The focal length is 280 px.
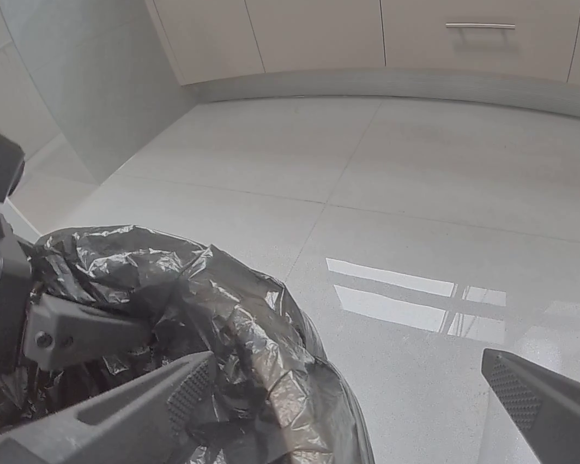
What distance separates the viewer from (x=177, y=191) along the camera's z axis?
0.684 meters

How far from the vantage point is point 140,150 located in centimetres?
94.4

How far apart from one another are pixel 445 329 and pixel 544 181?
36.1cm

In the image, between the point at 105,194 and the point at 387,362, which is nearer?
the point at 387,362

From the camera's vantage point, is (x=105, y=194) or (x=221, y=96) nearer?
(x=105, y=194)

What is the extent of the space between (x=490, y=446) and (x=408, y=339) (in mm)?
152

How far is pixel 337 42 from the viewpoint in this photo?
2.065 feet

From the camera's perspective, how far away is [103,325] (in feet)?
0.396

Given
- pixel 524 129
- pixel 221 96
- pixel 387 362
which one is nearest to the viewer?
pixel 387 362

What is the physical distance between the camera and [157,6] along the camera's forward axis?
2.512 feet

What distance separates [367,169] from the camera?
54.1 cm

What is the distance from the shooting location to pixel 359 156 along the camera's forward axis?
0.577 m

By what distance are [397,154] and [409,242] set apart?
0.237 meters

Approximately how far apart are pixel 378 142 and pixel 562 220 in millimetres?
410

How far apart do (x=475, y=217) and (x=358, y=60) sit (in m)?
0.513

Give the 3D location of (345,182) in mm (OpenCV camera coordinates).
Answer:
(106, -96, 532)

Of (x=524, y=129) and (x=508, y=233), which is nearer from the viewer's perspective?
(x=508, y=233)

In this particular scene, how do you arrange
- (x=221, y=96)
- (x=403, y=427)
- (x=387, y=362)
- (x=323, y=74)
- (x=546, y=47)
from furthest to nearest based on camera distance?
(x=221, y=96)
(x=323, y=74)
(x=546, y=47)
(x=387, y=362)
(x=403, y=427)

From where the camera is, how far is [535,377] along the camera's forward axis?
0.055 meters

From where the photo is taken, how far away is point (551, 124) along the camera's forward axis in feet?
1.564

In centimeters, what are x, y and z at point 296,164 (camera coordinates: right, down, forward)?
(1.3, -14.7, 61.6)

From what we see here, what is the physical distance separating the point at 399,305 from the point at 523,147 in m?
0.462

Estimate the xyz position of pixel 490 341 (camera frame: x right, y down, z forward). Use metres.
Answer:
(0.232, 0.135, 0.271)
